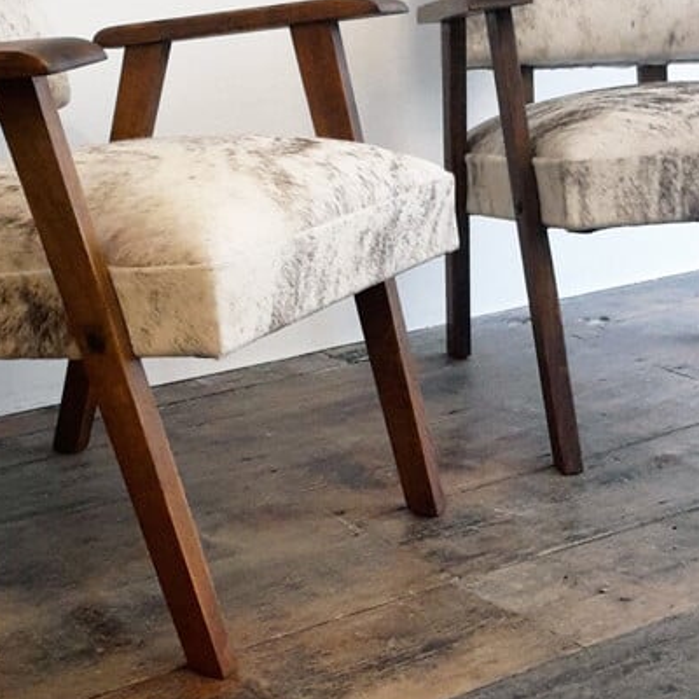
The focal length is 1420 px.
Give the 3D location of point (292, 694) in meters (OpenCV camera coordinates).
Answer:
(-0.05, 0.33, 1.38)

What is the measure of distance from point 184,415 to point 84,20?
69 cm

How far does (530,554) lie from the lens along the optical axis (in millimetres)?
1705

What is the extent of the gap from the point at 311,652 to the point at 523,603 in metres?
0.25

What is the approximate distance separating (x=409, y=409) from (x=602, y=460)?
1.22ft

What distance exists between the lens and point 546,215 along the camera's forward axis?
6.37ft

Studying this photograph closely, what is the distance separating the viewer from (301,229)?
4.68 ft

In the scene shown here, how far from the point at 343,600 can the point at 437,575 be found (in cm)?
12

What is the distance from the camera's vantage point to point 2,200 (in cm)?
150

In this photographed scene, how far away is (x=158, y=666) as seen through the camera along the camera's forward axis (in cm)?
145

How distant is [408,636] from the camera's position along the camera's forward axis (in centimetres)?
150

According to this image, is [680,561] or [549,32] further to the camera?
[549,32]

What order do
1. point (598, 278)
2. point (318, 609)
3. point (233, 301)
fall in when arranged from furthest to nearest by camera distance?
1. point (598, 278)
2. point (318, 609)
3. point (233, 301)

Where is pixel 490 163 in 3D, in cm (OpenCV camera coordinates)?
(21, -28, 209)

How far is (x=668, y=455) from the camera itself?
2045 mm

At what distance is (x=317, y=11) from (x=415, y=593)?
0.72 meters

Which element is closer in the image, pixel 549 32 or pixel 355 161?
pixel 355 161

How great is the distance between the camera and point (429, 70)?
281cm

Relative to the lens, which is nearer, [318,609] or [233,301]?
[233,301]

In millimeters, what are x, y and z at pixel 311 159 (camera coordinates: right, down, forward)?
(-42, -210, 1560)

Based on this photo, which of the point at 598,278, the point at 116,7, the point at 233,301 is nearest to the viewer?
the point at 233,301

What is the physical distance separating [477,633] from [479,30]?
122 cm

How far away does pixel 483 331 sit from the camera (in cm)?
283
